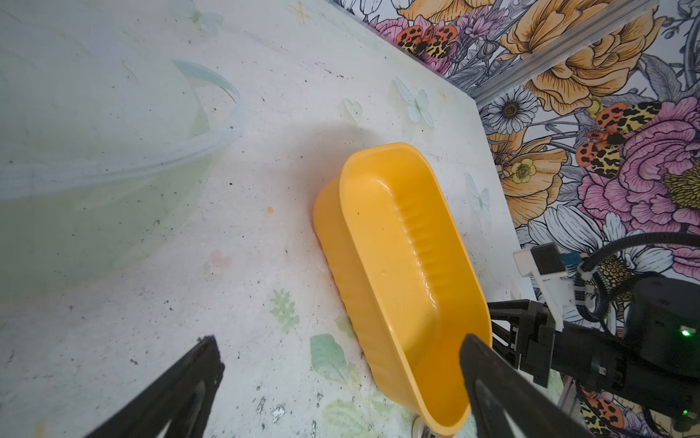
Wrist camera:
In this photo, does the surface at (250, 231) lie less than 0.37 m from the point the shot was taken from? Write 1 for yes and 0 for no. 1
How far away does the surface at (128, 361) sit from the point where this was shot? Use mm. 147 mm
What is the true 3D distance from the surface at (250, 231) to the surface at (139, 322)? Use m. 0.090 m
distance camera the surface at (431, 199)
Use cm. 31.1 cm
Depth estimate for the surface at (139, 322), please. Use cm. 15.5 cm
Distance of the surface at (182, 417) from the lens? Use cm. 7.9 cm
